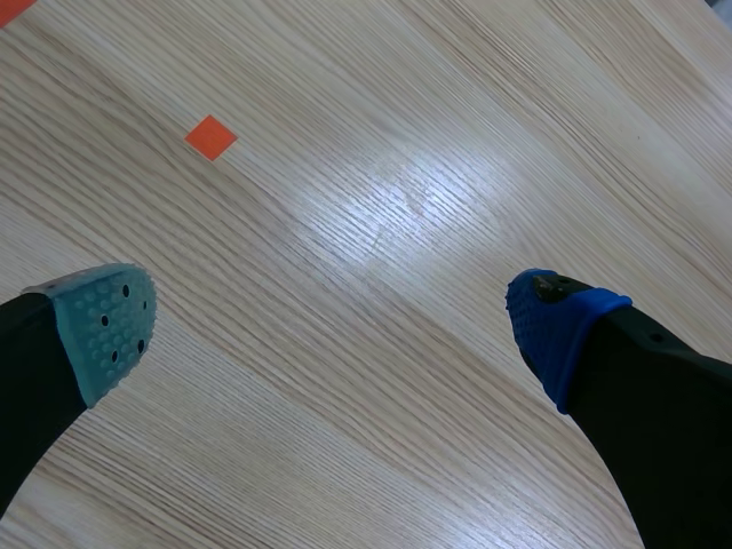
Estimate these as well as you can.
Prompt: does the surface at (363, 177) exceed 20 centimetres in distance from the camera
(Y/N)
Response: Y

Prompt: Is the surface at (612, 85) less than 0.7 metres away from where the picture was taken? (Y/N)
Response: Y

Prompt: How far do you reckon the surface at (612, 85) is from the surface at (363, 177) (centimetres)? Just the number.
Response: 23.7

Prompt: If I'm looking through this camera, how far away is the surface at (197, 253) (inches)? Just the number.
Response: 9.1

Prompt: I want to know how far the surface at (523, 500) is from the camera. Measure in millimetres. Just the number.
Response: 276

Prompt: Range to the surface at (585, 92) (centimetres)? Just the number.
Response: 34.6

